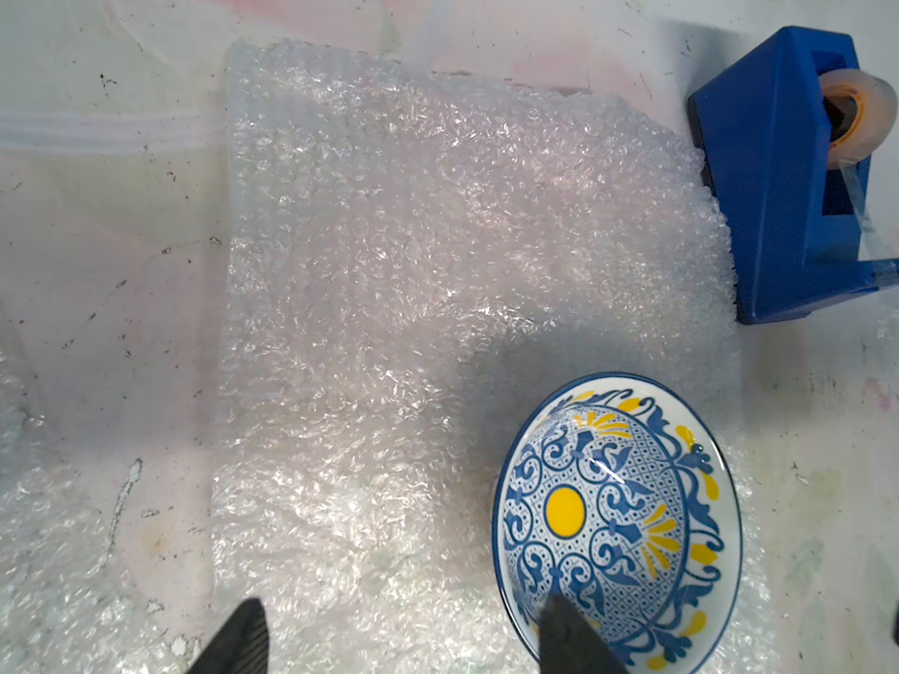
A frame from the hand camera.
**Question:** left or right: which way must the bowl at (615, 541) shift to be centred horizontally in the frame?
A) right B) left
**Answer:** B

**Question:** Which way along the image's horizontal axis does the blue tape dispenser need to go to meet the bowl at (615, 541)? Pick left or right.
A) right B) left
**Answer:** B

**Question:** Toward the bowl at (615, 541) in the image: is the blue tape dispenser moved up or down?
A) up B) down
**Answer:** B

